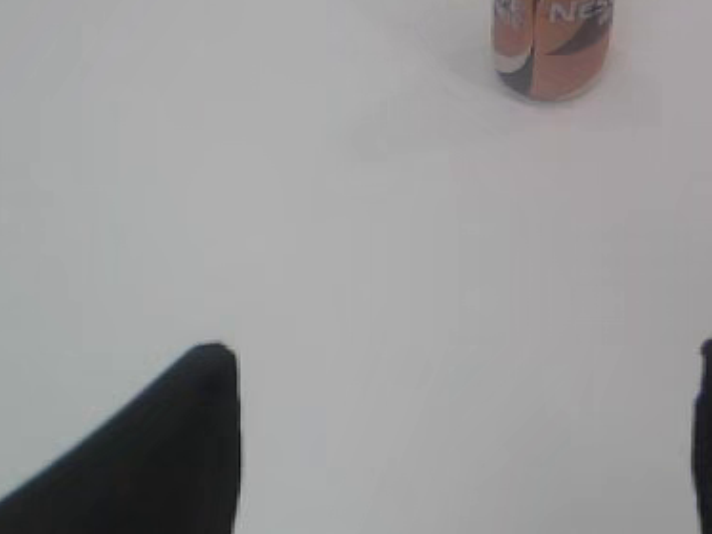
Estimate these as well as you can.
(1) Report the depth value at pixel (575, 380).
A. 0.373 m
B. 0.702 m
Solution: A.
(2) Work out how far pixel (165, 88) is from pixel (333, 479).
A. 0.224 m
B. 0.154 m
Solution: A.
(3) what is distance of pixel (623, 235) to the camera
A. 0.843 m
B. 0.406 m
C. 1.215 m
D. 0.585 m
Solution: B.
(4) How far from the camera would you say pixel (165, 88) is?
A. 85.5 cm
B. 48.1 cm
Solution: B.
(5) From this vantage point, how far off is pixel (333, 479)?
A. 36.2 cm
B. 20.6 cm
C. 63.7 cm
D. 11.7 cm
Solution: A.
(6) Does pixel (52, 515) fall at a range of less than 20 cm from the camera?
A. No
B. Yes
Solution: B.
